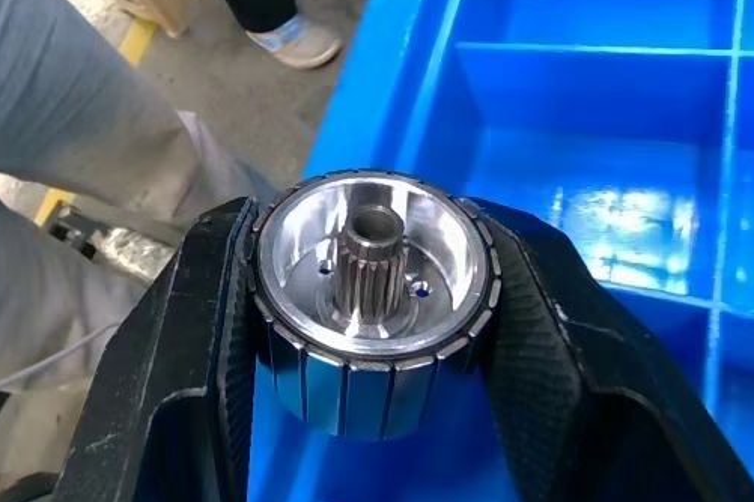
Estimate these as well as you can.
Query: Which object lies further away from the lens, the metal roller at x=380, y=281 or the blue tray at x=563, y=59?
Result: The blue tray.
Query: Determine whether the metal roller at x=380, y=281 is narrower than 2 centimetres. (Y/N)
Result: N.
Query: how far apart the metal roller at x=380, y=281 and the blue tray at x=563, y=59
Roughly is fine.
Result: 8 centimetres.
